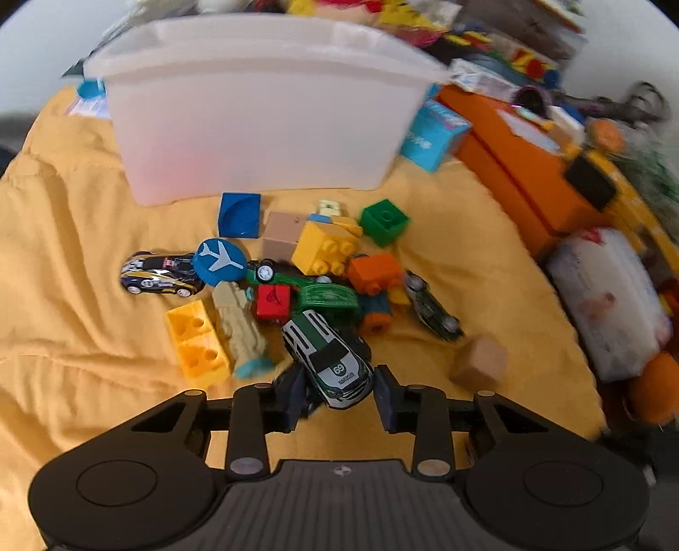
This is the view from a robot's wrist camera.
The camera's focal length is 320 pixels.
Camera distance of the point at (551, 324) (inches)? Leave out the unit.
10.0
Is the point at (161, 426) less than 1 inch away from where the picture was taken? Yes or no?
No.
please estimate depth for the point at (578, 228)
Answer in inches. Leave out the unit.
10.9
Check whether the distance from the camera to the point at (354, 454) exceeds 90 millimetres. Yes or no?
Yes.
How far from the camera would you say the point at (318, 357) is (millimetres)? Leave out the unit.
143
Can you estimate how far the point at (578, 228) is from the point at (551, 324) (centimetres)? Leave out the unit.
12.7
